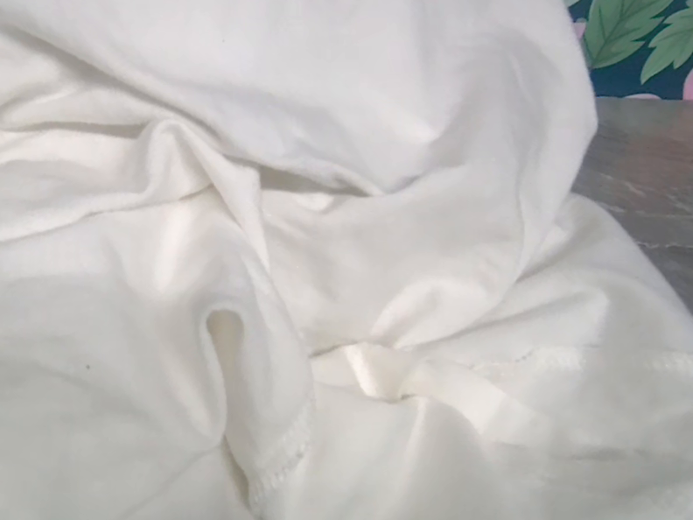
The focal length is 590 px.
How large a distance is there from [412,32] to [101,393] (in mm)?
148

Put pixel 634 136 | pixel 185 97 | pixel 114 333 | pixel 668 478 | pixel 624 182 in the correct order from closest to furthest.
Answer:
1. pixel 114 333
2. pixel 185 97
3. pixel 668 478
4. pixel 624 182
5. pixel 634 136

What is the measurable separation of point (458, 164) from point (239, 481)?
10.9 centimetres

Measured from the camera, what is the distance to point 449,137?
20.1 cm

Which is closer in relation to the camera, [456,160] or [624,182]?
[456,160]

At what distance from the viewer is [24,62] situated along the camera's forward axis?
151mm

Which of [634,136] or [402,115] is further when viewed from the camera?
[634,136]

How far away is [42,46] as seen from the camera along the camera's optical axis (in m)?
0.152

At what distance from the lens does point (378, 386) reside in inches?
8.06

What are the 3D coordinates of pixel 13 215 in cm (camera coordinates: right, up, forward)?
(-8.3, 1.1, 13.1)

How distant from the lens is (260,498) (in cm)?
15.8

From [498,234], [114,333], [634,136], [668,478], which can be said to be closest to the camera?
[114,333]

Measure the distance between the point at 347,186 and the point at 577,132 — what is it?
0.108m

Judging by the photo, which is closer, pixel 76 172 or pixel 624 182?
pixel 76 172

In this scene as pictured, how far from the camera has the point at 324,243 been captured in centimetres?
18.1

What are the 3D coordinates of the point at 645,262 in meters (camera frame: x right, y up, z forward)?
(0.093, -0.001, 0.235)

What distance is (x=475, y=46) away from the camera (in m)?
0.227

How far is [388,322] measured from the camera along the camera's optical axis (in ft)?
0.674

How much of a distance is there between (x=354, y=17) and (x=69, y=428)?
0.146 metres

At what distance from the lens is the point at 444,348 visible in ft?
0.705

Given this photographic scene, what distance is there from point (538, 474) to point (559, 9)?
0.548 ft

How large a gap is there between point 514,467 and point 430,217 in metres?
0.072

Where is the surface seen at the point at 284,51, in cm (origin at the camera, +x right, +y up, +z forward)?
(-2.0, 5.9, 18.0)
